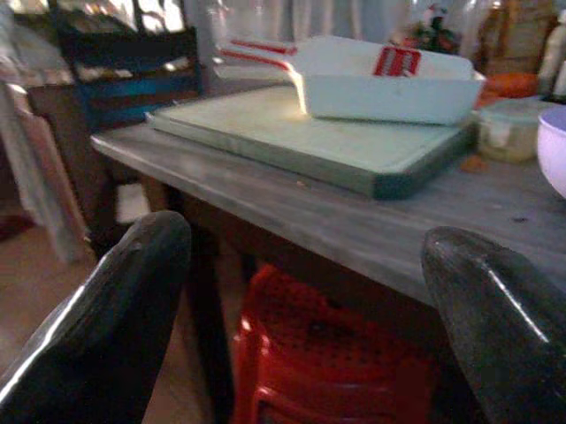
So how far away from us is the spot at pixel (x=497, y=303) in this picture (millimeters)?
Approximately 69 mm.
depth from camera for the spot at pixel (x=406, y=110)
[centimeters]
Approximately 40.0 cm.
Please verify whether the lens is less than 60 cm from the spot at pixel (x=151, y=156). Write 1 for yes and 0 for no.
1
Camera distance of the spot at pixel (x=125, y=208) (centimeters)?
Approximately 94.3 cm.
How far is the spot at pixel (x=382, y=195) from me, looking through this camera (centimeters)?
Approximately 29.1 cm.
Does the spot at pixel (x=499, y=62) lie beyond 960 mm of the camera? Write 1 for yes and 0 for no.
0
